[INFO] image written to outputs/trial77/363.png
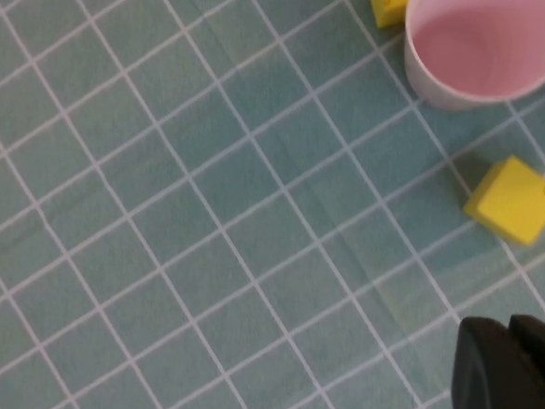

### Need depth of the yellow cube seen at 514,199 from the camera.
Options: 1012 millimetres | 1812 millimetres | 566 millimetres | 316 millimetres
316 millimetres

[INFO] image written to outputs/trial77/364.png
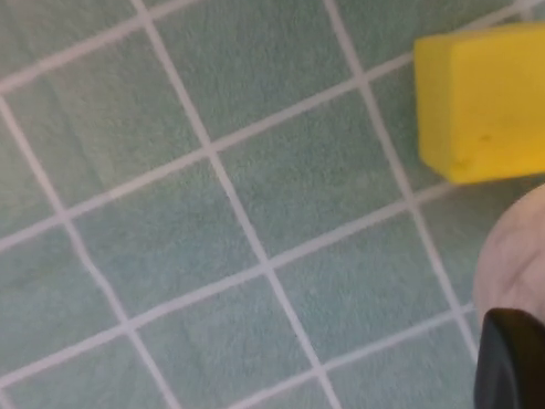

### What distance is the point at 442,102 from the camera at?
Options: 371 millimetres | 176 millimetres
176 millimetres

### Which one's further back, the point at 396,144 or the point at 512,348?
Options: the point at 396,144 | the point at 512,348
the point at 396,144

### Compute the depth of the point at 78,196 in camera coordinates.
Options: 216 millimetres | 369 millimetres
216 millimetres

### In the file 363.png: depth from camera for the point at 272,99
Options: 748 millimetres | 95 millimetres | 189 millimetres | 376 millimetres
376 millimetres

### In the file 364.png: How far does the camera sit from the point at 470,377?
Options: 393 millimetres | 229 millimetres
229 millimetres

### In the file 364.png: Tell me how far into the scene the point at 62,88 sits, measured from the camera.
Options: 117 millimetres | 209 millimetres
209 millimetres

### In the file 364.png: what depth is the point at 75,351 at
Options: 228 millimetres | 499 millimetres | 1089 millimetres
228 millimetres

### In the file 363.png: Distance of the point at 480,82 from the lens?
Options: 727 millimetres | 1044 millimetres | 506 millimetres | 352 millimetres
352 millimetres

